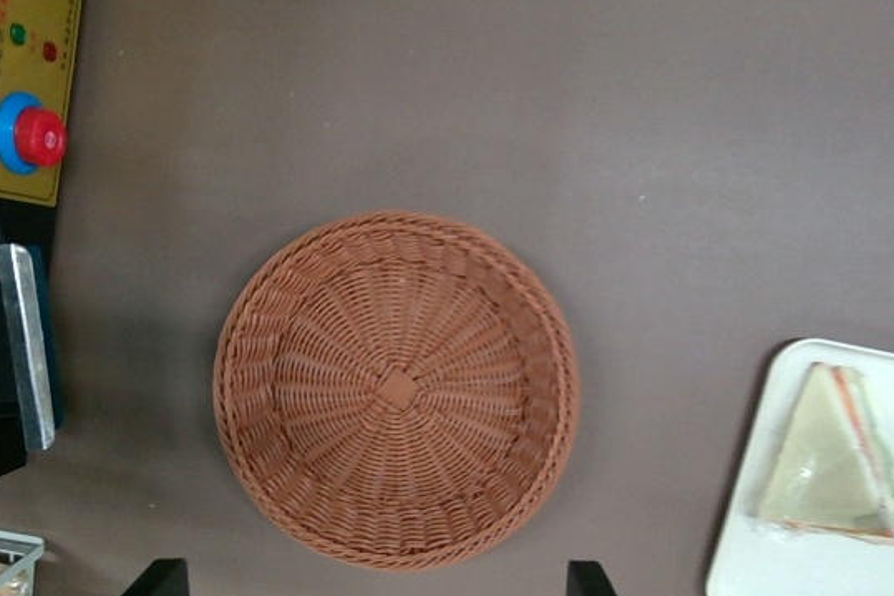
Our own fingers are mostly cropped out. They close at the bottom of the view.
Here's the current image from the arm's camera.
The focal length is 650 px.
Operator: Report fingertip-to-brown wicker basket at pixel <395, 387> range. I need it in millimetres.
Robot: 396 mm.
